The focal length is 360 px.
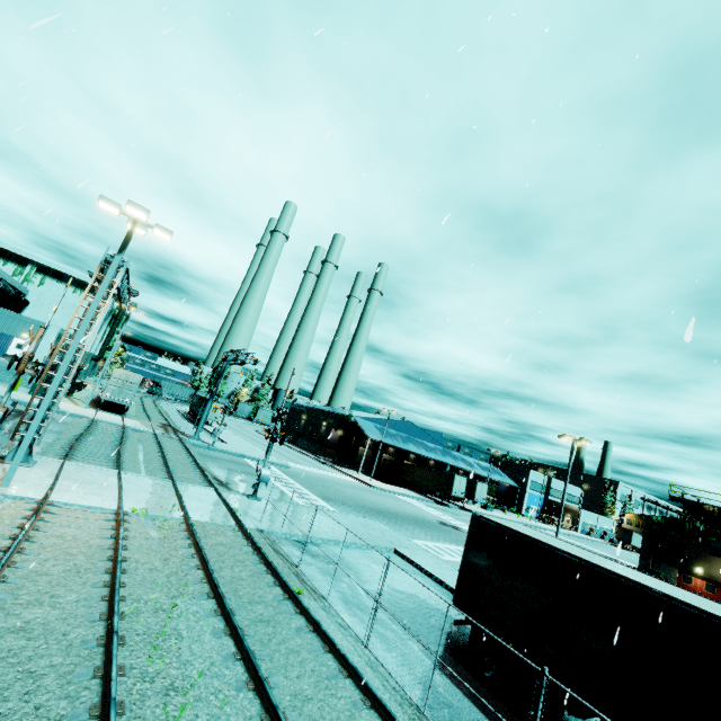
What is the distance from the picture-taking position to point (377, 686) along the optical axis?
7.43 metres

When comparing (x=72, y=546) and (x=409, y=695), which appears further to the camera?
(x=72, y=546)

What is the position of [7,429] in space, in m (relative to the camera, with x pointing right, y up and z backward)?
(-18.25, -3.58, -18.62)

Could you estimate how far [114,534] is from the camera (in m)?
10.2

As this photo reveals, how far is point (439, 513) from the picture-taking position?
3997 centimetres

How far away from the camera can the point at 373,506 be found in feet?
101

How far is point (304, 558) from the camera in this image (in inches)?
538

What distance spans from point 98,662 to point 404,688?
6052mm

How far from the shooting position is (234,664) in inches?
267

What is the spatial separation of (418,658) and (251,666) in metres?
5.44

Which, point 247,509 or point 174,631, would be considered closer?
point 174,631

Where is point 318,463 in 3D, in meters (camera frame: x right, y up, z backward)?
(-6.07, -14.81, -51.78)

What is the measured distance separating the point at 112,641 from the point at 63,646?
0.72 metres

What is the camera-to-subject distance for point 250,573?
10617 mm

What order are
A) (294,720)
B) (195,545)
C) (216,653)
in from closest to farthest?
(294,720) → (216,653) → (195,545)

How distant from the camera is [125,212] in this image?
13047 millimetres

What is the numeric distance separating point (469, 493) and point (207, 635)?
48940mm

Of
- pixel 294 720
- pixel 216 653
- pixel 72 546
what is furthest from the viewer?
pixel 72 546

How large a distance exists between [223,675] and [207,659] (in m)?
0.51

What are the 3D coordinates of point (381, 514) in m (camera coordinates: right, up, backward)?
(1.63, -12.04, -28.22)

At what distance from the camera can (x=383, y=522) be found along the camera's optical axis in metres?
25.5

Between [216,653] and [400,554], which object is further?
[400,554]

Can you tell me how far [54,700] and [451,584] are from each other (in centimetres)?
1428
